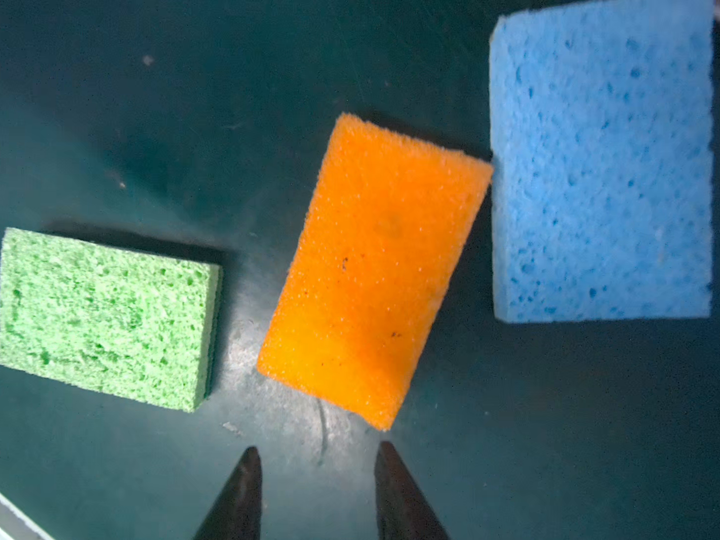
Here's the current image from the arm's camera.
Of the green sponge at (x=106, y=315) and the blue sponge at (x=600, y=70), how many sit further left in the photo than the blue sponge at (x=600, y=70): none or one?
Answer:
one
Scanning the photo from top to bottom, do you reach the orange sponge at (x=399, y=190) before the green sponge at (x=106, y=315)?
Answer:
yes
If you faced the camera, which of your ears, left or right, would be farther from the blue sponge at (x=600, y=70)?
Answer:
right
Which way should I push the orange sponge at (x=399, y=190) to get it farther from the green sponge at (x=106, y=315): right or left, from the camera's view?
Answer:
right
